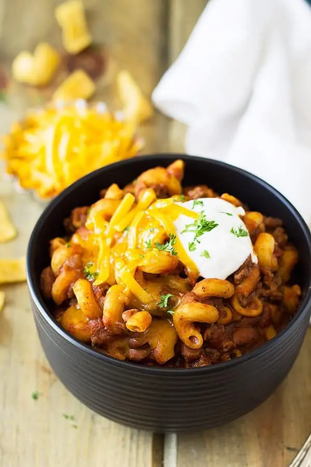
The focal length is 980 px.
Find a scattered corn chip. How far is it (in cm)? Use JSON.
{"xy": [132, 98], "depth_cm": 64.9}
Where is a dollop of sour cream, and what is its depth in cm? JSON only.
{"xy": [215, 237], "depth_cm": 45.0}
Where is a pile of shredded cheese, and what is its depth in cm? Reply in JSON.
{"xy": [133, 240], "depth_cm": 45.6}
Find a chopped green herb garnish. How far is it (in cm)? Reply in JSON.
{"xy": [200, 226], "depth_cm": 45.0}
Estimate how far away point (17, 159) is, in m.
0.61
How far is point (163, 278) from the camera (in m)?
0.45
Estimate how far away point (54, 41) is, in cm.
70.4
